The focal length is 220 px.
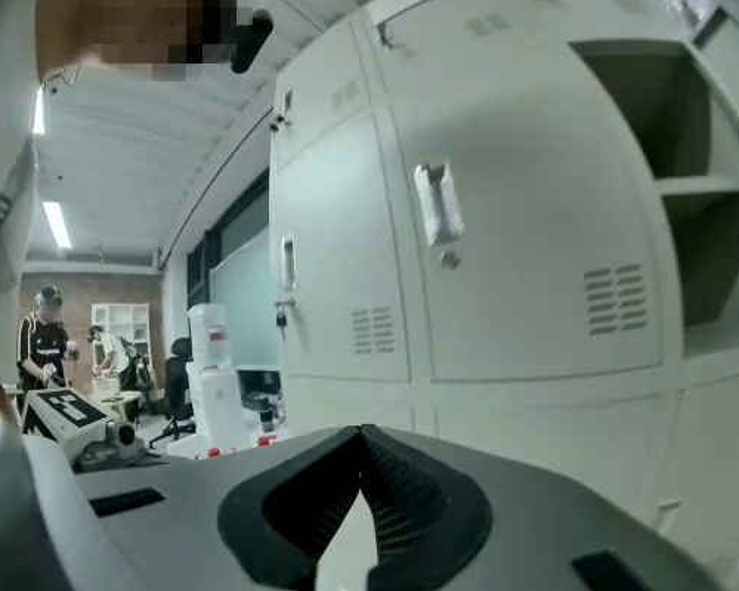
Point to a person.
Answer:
(42, 337)

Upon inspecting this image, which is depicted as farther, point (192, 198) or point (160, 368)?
point (160, 368)

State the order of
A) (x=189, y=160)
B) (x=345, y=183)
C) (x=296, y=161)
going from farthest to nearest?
(x=189, y=160) > (x=296, y=161) > (x=345, y=183)

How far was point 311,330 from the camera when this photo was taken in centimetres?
37.5

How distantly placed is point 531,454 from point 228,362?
1721 mm

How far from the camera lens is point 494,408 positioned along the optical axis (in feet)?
0.707

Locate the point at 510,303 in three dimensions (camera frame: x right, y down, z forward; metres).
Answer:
(0.149, 0.006, 0.216)

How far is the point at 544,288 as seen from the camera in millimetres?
198

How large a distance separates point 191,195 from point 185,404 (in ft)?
7.619

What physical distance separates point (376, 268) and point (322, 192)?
0.597ft

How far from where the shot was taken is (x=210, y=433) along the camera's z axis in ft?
3.615

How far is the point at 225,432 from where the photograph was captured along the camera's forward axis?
1186 millimetres

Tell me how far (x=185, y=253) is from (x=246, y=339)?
7.687ft

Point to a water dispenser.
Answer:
(210, 361)

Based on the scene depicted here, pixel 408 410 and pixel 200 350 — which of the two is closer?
pixel 408 410

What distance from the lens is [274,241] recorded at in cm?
45.1

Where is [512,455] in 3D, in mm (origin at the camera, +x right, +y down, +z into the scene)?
(167, 180, 196)

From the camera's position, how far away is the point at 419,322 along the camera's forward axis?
0.271m

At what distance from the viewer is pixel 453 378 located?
0.799 feet
